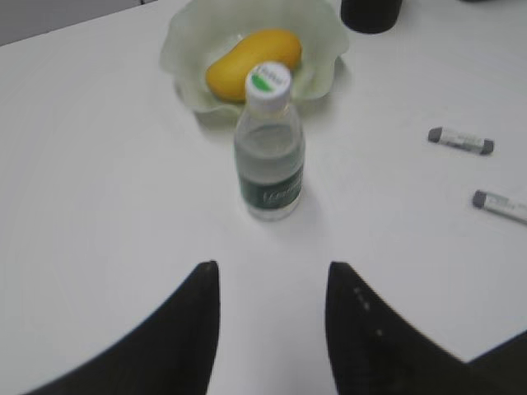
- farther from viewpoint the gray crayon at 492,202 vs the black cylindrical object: the black cylindrical object
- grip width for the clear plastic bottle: 5.6 centimetres
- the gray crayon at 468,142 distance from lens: 43.4 centimetres
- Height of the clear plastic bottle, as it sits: 17.0 centimetres
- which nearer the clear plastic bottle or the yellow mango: the clear plastic bottle
